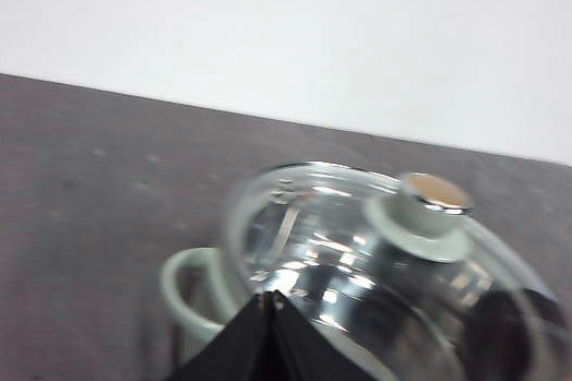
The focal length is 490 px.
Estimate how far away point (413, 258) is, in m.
0.301
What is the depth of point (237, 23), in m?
0.741
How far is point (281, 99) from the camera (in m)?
0.835
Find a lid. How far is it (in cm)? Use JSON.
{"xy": [349, 276], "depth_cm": 40.4}
